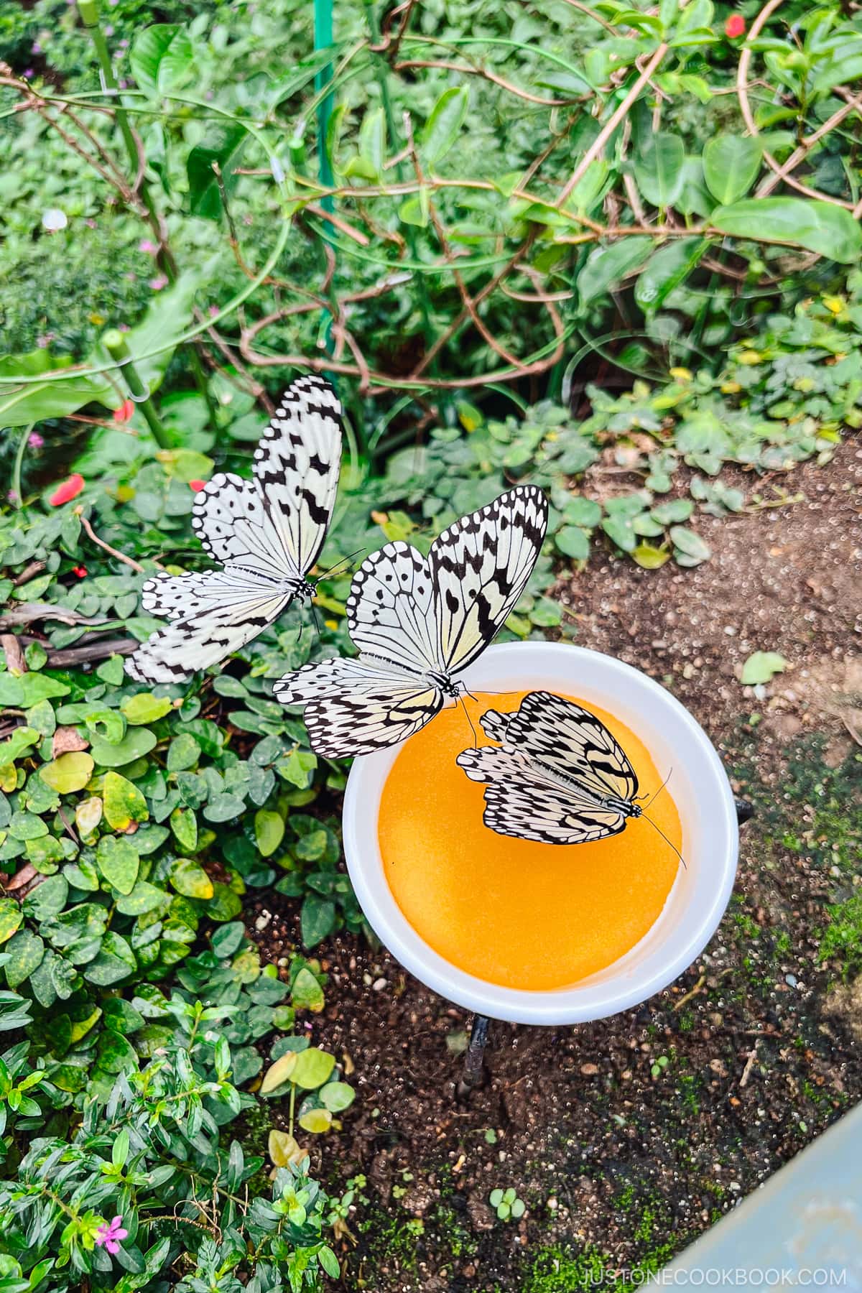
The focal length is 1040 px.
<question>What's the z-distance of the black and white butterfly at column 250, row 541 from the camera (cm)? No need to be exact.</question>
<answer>About 38 cm</answer>
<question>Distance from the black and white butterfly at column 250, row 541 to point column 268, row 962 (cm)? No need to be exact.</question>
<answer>About 16 cm</answer>
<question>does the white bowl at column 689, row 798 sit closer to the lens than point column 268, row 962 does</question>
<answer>Yes</answer>
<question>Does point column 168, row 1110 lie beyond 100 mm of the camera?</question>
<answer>Yes</answer>
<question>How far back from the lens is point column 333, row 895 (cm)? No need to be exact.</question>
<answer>About 39 cm</answer>
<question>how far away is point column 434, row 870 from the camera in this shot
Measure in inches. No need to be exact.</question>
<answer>About 13 in</answer>
